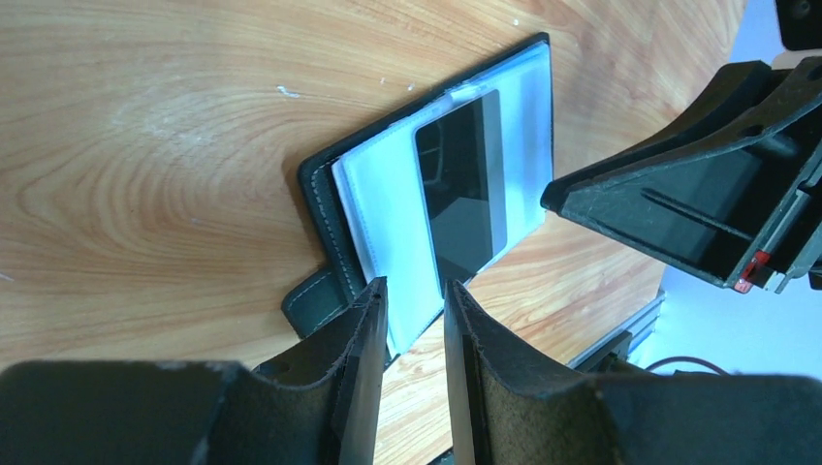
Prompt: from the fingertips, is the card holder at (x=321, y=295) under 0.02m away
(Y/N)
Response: N

